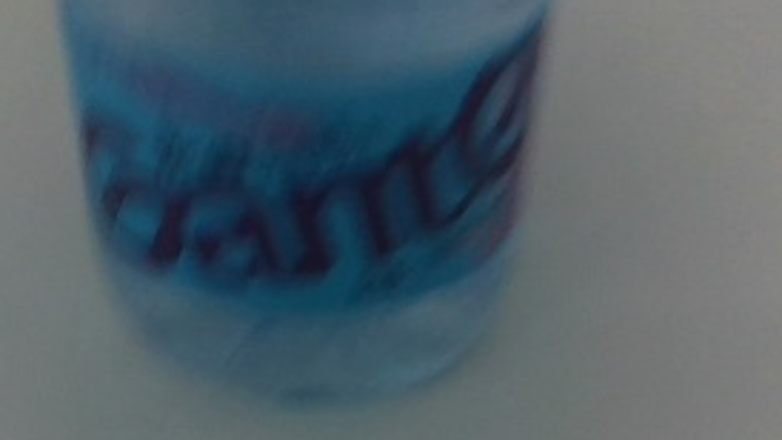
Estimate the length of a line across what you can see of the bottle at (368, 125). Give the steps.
True size ≈ 6.0 cm
Edge pixels: (81, 125), (529, 125)
Size in the image = 529 − 81 = 448 px
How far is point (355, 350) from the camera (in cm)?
18.1
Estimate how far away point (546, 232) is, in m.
0.230
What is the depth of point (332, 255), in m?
0.167
